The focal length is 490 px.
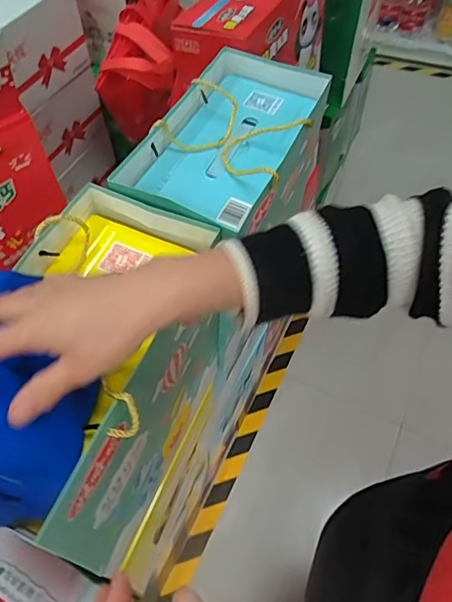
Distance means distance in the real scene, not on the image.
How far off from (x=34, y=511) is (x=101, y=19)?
1163 mm

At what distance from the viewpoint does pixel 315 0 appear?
2.552 ft

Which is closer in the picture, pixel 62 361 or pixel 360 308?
pixel 62 361

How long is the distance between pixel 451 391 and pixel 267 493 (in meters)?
0.570

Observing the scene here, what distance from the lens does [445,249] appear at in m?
0.337

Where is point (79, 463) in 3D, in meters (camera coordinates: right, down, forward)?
(-0.108, 0.117, 0.367)

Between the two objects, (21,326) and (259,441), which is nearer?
(21,326)

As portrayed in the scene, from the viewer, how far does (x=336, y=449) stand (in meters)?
1.458

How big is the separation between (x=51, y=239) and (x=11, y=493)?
236 millimetres

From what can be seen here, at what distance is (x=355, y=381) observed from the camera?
1.467 meters

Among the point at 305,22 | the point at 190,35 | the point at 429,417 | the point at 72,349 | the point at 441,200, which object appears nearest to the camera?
the point at 72,349

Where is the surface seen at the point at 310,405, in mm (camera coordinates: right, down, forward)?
(238, 293, 1478)

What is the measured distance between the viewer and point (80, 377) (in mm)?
329

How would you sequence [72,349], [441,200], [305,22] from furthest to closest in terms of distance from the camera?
[305,22], [441,200], [72,349]

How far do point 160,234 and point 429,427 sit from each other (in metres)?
1.195

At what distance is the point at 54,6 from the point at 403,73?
190.1 cm

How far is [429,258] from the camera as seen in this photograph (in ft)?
1.250

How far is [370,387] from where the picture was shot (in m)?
1.463

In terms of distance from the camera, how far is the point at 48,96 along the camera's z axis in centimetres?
103.3

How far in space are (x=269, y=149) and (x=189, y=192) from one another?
115 millimetres

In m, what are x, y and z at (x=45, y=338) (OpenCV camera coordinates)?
(-0.123, 0.025, 0.330)

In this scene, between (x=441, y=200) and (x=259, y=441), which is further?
(x=259, y=441)

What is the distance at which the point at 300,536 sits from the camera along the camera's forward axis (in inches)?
53.03
